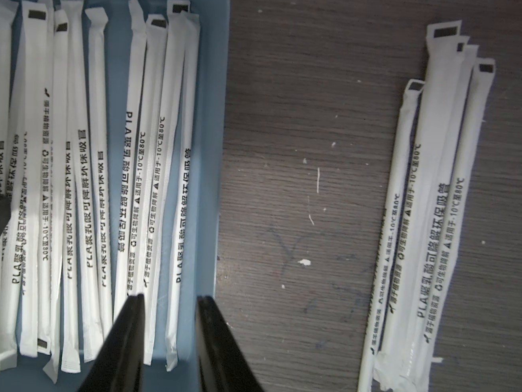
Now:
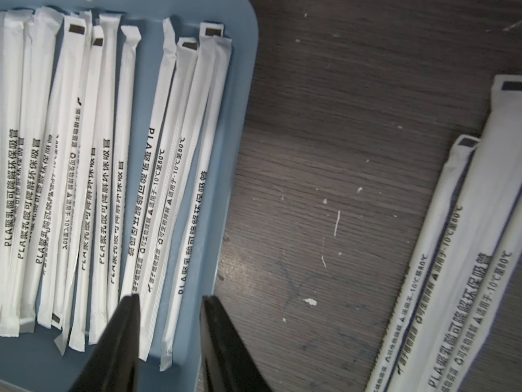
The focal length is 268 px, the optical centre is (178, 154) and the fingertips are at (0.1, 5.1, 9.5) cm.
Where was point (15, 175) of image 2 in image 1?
out of view
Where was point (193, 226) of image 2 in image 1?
[184, 207]
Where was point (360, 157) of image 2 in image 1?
[329, 114]
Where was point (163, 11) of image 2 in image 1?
out of view
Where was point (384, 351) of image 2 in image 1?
[376, 294]
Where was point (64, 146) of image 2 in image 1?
[34, 144]
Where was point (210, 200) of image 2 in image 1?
[197, 178]
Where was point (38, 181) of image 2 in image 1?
[6, 188]
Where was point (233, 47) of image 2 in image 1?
[201, 22]
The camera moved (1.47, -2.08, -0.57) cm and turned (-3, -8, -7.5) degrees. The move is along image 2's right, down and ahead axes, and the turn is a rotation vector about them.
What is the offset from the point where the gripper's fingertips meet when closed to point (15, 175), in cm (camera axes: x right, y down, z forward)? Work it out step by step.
Match in image 1: out of view, so can't triangulate
Depth by eye ~ 20.6 cm
Right of the camera = (x - centre x) * depth / focal length = (15 - 178) * 20.6 / 268 = -12.5 cm
Down from the camera = (y - centre y) * depth / focal length = (175 - 154) * 20.6 / 268 = 1.6 cm
From the fingertips = (right, down, depth) - fingertips = (-12.5, 1.6, 20.6) - (0.1, 5.1, 9.5) = (-12.6, -3.5, 11.1) cm
Would closing now pinch that exact spot? no
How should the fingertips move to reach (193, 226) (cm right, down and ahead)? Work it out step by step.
Match in image 1: (184, 207)
Lens distortion: small
Corrected for the turn = (184, 207) rotated by (3, 8, 7.5) degrees = (215, 196)
Shift in y = 196 - 226 = -30 px
Pixels from centre = 196 - 154 = 42 px
Depth = (focal length * move down - pixels from centre * move ahead) / shift = (268 * (-2.08) - 42 * (-0.57)) / (-30) = (-557.44 - (-23.94)) / (-30) = -533.5 / (-30) = 17.8 cm
Right of the camera ~ 1.0 cm
Down from the camera ~ 4.4 cm
From the fingertips = (right, down, depth) - fingertips = (1.0, 4.4, 17.8) - (0.1, 5.1, 9.5) = (0.9, -0.7, 8.3) cm
Would closing now pinch that exact spot? no
